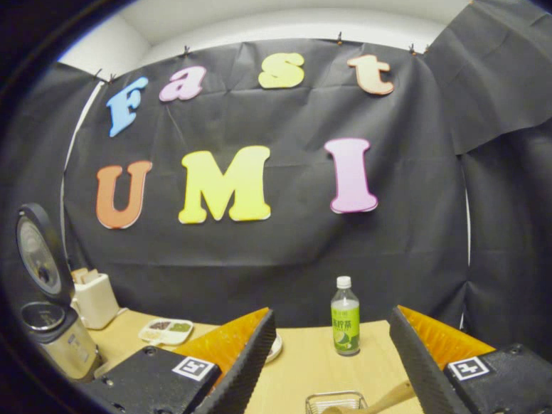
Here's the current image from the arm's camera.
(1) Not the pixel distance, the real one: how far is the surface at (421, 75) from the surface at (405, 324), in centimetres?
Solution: Roughly 120 centimetres.
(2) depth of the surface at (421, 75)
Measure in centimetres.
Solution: Roughly 76 centimetres.
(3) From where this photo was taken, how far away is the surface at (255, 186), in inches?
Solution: Roughly 32 inches.
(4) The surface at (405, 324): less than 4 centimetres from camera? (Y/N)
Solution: N.
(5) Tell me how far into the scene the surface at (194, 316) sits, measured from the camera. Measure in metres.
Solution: Roughly 0.75 metres.
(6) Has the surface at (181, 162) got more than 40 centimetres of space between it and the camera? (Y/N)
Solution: Y.
